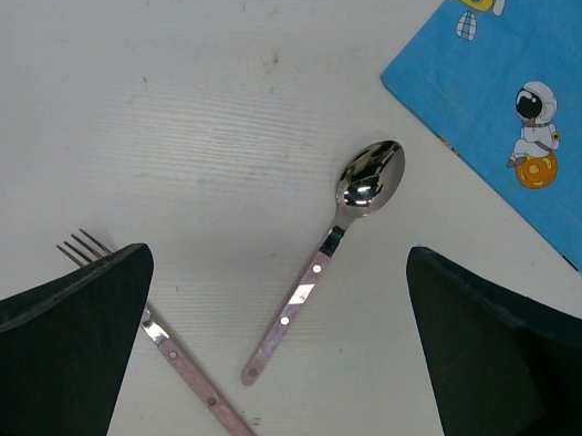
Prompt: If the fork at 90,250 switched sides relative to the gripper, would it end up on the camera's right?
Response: Yes.

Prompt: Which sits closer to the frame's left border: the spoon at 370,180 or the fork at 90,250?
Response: The fork.

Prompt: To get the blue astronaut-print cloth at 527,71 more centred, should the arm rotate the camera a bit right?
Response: Yes.

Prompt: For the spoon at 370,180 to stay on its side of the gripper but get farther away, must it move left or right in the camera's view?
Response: Right.

